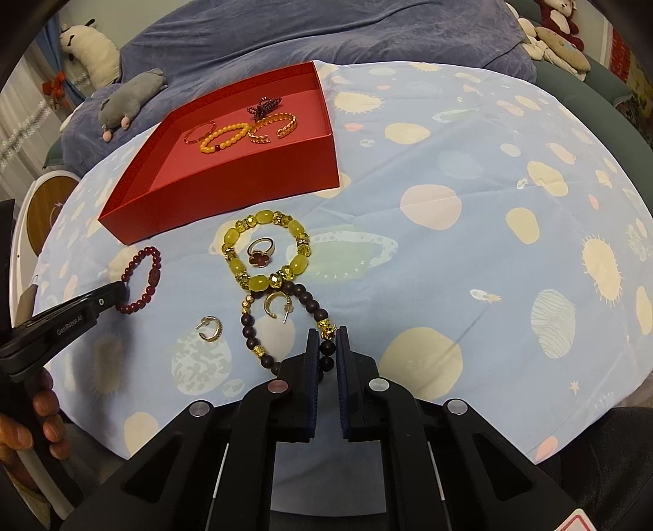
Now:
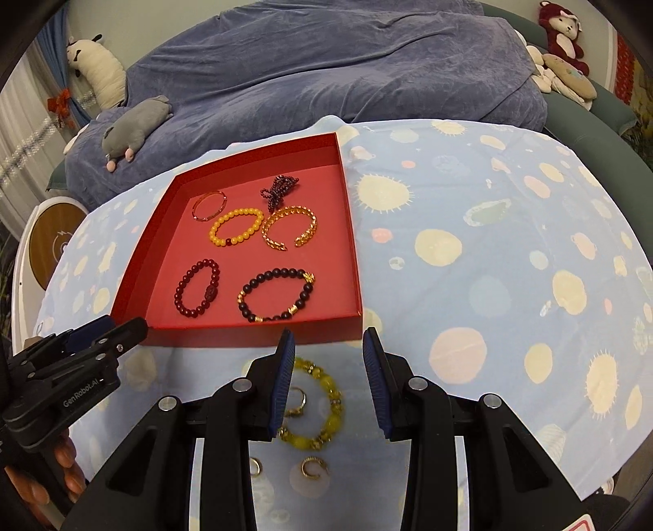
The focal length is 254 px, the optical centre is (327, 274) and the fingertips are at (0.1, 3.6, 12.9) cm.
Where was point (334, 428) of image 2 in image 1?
[299, 269]
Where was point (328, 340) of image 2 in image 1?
[300, 193]
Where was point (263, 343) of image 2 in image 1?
[240, 202]
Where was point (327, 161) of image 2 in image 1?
[307, 84]
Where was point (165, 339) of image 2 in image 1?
[149, 219]
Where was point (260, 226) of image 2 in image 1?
[246, 132]
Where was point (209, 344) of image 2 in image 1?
[188, 218]
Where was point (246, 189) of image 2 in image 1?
[234, 115]
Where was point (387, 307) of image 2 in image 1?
[356, 167]
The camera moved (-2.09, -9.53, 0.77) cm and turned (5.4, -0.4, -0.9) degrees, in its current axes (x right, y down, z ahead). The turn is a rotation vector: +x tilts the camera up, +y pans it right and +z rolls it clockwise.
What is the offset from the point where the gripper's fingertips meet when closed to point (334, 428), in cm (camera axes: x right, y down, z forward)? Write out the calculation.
In image 1: (299, 269)
Lens distortion: too large to triangulate
Estimated depth ≈ 15.4 cm
Right of the camera ≈ 0.5 cm
Down from the camera ≈ 10.7 cm
Offset = (right, down, depth) - fingertips = (0.5, 10.7, 15.4) - (0.1, 3.6, 12.9) = (0.4, 7.1, 2.5) cm
Would the fingertips close on that exact spot? no
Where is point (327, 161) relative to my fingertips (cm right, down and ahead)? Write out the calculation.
In image 1: (307, 84)
Lens distortion: too large to triangulate
Estimated depth ≈ 31.2 cm
Right of the camera ≈ 0.0 cm
Down from the camera ≈ -14.9 cm
Offset = (right, down, depth) - fingertips = (0.0, -14.9, 31.2) - (0.1, 3.6, 12.9) = (-0.1, -18.5, 18.3) cm
Would the fingertips close on that exact spot? no
